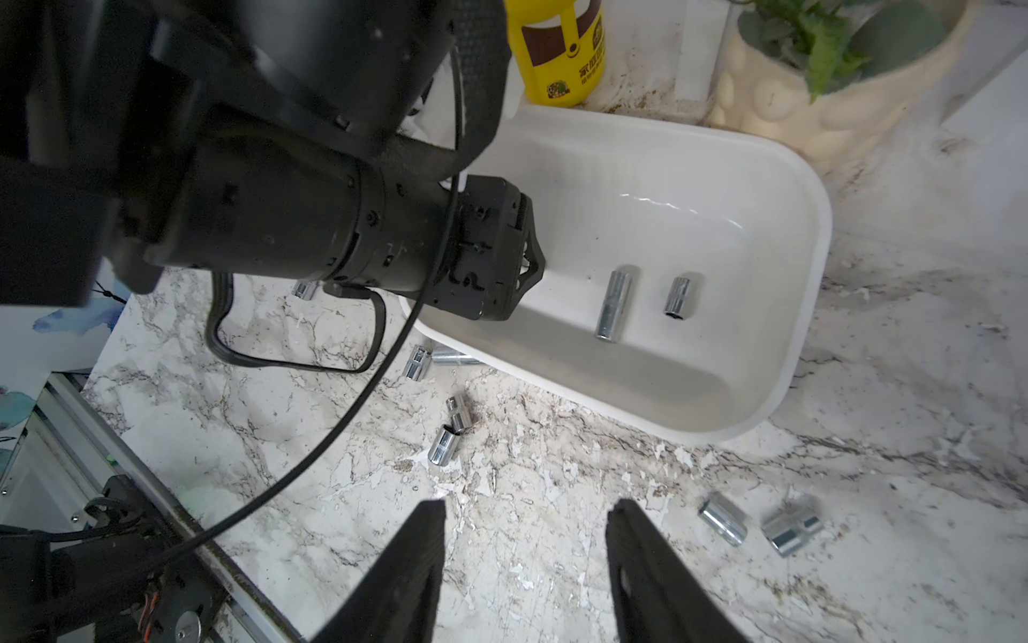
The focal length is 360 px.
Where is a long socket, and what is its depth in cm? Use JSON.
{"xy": [613, 304], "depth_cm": 25.6}
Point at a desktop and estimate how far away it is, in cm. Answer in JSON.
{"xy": [890, 417], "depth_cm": 21.1}
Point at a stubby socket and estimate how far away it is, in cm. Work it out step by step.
Pixel: (679, 299)
Endpoints: (673, 318), (683, 275)
Span in the image = sqrt((683 - 673)**2 + (318 - 275)**2) = 44 px
Real span ~ 2.8 cm
Distance from the camera = focal length * real span / span in the image = 360 * 2.8 / 44 = 22.9 cm
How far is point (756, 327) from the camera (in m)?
0.237
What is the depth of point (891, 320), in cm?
21.9
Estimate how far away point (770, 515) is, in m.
0.221
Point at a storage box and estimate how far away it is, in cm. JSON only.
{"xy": [818, 249], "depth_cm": 18.0}
